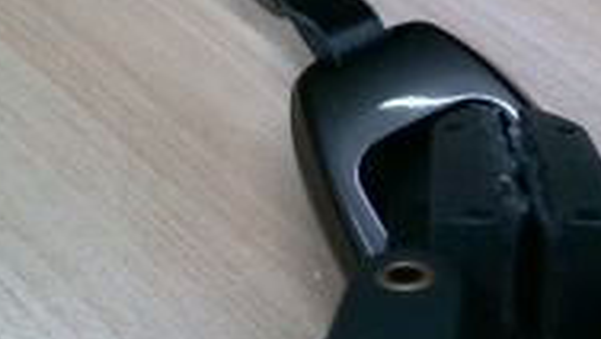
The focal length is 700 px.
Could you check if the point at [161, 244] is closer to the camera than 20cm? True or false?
True.
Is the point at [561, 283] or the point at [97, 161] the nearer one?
The point at [561, 283].
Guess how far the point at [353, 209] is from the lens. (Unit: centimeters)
~9.7cm.
